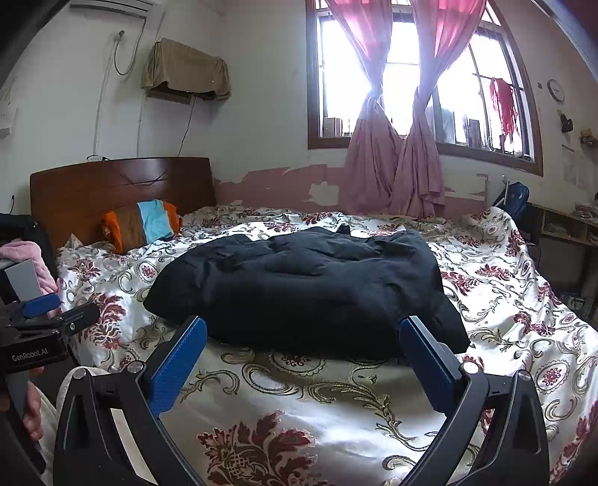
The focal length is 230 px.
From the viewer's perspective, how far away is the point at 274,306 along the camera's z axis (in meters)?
0.280

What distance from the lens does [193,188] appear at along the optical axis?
1667 mm

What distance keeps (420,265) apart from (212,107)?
6.225 feet

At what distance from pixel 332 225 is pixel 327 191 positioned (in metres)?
0.434

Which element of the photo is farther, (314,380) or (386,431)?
(314,380)

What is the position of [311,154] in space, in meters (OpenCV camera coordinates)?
(0.064, -0.635, 1.422)

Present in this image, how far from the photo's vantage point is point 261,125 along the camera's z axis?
4.727 ft

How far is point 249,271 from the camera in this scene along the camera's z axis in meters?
0.333

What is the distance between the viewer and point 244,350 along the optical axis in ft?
0.992

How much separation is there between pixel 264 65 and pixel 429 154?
1350mm

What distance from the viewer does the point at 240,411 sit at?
202 mm

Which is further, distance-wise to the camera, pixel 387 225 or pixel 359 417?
pixel 387 225

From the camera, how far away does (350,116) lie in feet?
4.271

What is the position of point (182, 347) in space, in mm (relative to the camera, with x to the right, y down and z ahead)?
(-51, 41, 82)

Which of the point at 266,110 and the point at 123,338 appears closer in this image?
the point at 123,338

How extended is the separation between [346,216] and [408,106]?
35.44 inches

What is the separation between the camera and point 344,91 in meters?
1.250

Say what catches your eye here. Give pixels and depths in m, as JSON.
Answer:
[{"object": "floral bedspread", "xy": [299, 418], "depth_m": 0.195}, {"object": "pink curtains", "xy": [392, 168], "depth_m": 1.264}, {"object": "striped pillow", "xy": [145, 224], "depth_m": 1.059}]
